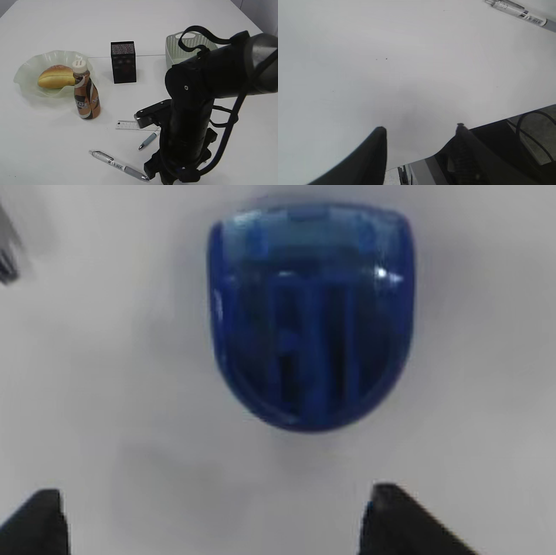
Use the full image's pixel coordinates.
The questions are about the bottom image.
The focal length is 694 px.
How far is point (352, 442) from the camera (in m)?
0.154
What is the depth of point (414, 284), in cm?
12.6
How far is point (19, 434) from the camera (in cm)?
15.9
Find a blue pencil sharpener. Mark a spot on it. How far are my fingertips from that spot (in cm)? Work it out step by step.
Where the fingertips would meet: at (210, 506), depth ≈ 12.1 cm
Blue pencil sharpener: at (312, 316), depth ≈ 12.5 cm
Ahead = object depth − fingertip depth = 12.5 − 12.1 = 0.4 cm
Right of the fingertips ≈ 1.8 cm
Down from the fingertips ≈ -3.3 cm
Total distance = √(ahead² + right² + down²) = √(0.4² + 1.8² + (-3.3)²) = 3.8 cm
